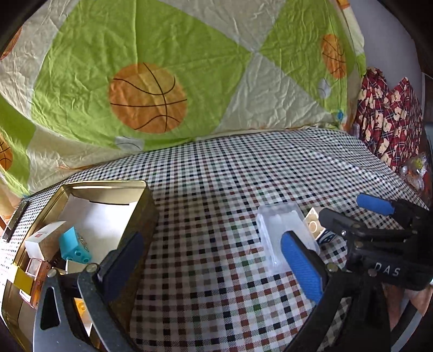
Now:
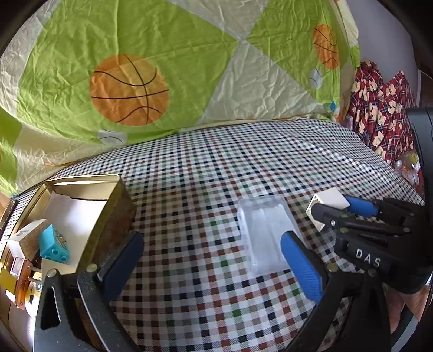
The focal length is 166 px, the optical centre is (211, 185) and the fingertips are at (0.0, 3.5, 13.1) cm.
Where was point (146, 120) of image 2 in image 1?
[164, 128]
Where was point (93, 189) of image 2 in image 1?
[114, 194]
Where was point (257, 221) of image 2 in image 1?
[274, 225]
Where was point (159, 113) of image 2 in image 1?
[177, 121]
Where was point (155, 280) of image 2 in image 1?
[181, 280]
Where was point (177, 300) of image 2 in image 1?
[203, 297]
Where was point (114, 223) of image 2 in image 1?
[142, 227]
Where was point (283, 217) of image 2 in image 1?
[298, 221]
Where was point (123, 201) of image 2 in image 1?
[149, 206]
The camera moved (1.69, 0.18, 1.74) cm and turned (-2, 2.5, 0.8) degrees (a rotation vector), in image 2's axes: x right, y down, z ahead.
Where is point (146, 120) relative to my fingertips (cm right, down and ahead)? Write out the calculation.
In image 1: (164, 128)
Lens distortion: too large to triangulate
Depth ~ 29.8 cm
Right of the camera ~ -13.3 cm
Down from the camera ~ -13.0 cm
From the fingertips = (right, down, depth) - fingertips = (-13.3, -13.0, 29.8) - (0.0, 3.5, 13.1) = (-13.3, -16.5, 16.7) cm
Between the fingers? no
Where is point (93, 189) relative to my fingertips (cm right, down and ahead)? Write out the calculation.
In image 1: (114, 194)
Lens distortion: too large to triangulate
Depth ~ 19.0 cm
Right of the camera ~ -16.7 cm
Down from the camera ~ 0.6 cm
From the fingertips = (right, down, depth) - fingertips = (-16.7, 0.6, 19.0) - (0.0, 3.5, 13.1) = (-16.7, -2.9, 5.9) cm
Between the fingers? no
